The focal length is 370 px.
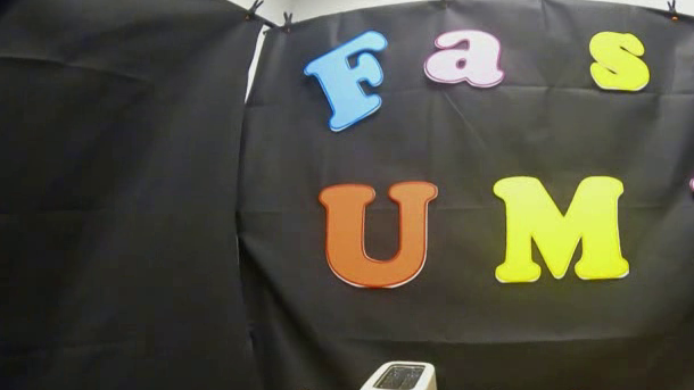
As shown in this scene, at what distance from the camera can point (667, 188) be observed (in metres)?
0.643

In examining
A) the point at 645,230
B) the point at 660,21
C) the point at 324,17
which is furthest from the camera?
the point at 324,17

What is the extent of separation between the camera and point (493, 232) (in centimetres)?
81.0

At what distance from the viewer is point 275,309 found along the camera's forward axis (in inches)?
37.62

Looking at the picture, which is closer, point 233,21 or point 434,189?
point 434,189

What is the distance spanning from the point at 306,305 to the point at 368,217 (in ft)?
0.997

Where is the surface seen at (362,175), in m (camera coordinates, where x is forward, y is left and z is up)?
(0.961, -0.039, 0.057)

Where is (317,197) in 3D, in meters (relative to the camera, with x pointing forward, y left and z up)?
(0.984, 0.079, -0.005)

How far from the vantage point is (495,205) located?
826 mm

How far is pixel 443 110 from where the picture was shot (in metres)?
0.932

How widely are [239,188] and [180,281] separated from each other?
14.19 inches

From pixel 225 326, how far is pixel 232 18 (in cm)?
108.4

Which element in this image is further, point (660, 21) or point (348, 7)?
point (348, 7)

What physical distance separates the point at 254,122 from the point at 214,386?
859mm

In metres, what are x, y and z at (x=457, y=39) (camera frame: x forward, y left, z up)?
(0.972, -0.284, 0.542)

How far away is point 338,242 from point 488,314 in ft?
1.399

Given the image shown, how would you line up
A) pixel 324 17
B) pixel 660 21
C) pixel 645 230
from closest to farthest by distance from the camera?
1. pixel 645 230
2. pixel 660 21
3. pixel 324 17

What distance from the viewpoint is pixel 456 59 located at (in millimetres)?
957

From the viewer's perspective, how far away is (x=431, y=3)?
104.2 centimetres

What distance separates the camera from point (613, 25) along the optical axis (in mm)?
794

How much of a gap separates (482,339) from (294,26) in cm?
132.6

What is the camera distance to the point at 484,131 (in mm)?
880
